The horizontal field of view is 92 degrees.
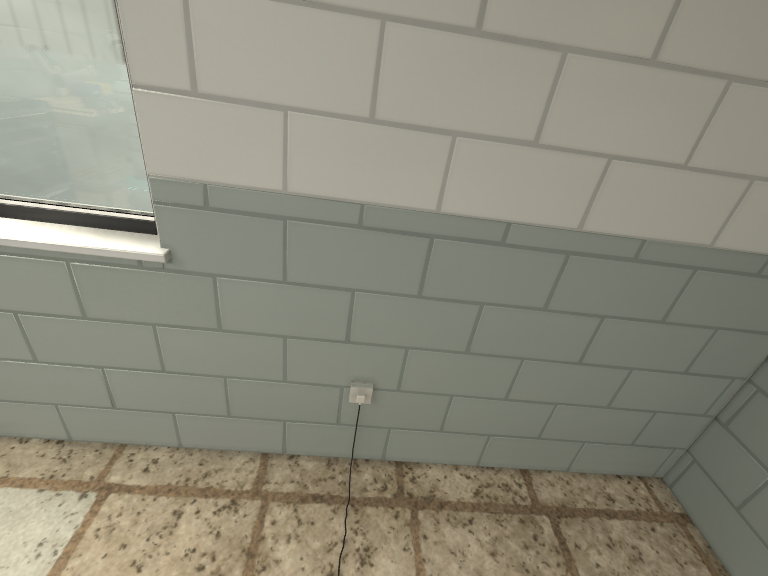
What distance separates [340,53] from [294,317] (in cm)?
80.4

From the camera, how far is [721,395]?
61.02 inches

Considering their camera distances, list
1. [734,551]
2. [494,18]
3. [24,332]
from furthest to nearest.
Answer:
1. [734,551]
2. [24,332]
3. [494,18]

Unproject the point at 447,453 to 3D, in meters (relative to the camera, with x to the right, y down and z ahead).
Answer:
(0.291, 0.760, 1.697)

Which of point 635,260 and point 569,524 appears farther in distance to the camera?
point 569,524

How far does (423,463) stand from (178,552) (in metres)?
1.009

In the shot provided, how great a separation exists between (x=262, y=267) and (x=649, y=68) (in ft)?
3.909

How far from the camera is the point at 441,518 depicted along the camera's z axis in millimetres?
1524

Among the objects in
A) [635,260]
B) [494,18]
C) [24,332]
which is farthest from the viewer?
[24,332]

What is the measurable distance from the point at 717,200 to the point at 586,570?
55.53 inches

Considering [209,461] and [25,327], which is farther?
[209,461]

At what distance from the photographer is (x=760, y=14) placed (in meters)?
0.877

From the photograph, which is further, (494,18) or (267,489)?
(267,489)

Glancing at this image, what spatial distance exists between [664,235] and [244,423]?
169.2 cm

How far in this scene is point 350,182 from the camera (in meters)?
1.055

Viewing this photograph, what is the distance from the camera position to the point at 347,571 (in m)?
1.319

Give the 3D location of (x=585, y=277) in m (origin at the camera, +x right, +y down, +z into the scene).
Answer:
(0.674, -0.035, 1.237)

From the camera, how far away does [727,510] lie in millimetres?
1525

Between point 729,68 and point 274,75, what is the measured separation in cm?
114.3

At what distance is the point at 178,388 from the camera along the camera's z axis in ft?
4.744

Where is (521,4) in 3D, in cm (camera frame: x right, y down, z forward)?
(31.8, -65.6, 85.5)

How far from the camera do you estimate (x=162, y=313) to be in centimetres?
126.6

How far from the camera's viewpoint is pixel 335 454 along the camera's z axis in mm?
1679
